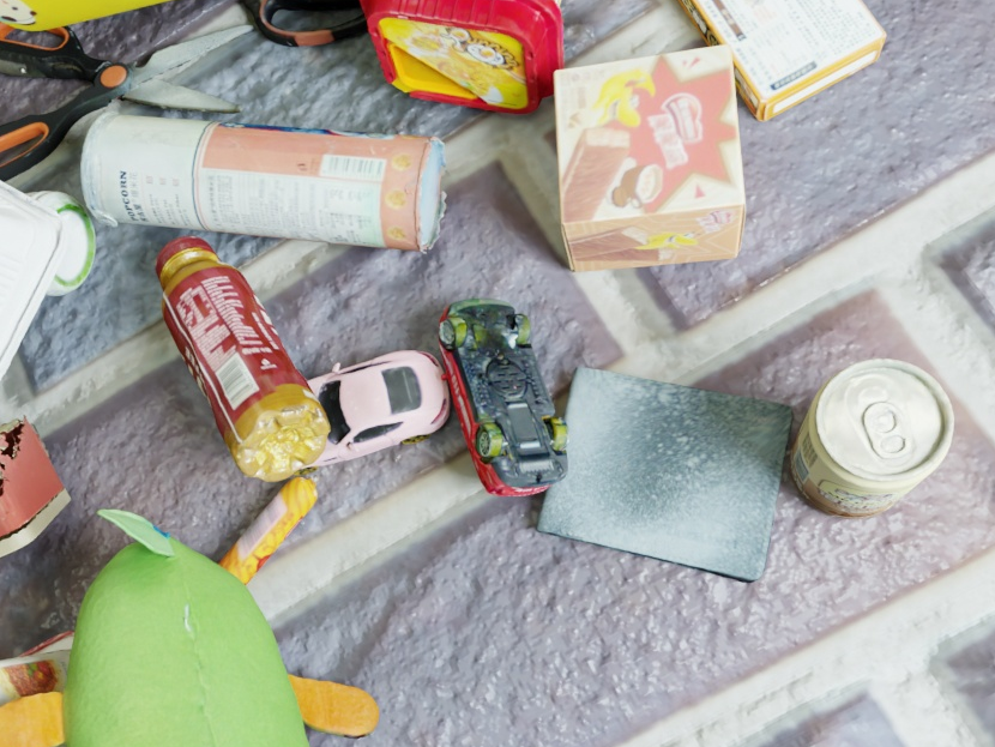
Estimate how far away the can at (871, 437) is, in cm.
52.7
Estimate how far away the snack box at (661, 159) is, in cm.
61.0
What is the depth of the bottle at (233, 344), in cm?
65.3
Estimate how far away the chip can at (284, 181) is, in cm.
67.4
